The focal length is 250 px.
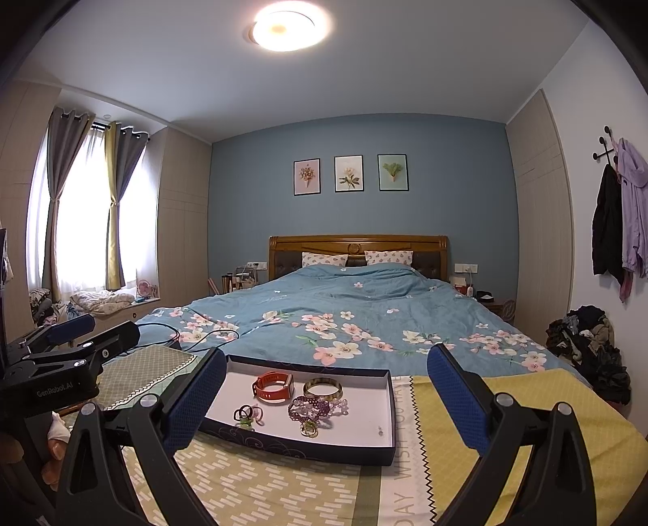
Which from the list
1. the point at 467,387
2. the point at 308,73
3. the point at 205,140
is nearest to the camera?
the point at 467,387

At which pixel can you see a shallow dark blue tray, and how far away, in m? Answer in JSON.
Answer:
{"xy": [300, 447], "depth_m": 0.223}

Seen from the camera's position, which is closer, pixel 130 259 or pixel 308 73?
pixel 308 73

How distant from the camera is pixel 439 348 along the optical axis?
0.101 metres

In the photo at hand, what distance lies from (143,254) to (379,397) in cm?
278.3

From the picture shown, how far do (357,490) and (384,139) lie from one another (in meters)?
2.727

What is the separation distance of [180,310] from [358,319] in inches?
35.02

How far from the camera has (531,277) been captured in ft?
5.847

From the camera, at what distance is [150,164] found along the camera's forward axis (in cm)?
205.0

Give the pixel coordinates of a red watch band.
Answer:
(273,387)

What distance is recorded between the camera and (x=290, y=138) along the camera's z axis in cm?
249.7

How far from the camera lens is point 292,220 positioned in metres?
2.601

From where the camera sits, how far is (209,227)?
2.891m

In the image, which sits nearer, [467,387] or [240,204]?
[467,387]

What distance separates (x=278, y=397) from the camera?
0.339 m

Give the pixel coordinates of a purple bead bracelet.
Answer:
[314, 408]

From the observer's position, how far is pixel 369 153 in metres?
2.313

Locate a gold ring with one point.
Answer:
(309, 429)

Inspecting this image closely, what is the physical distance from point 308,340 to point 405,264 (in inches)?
63.40

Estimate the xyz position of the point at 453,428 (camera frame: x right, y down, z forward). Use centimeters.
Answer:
(16.8, 19.4, 25.2)

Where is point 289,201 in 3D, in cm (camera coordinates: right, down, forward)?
(-38.6, -84.9, 258.4)

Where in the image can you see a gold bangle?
(323, 389)
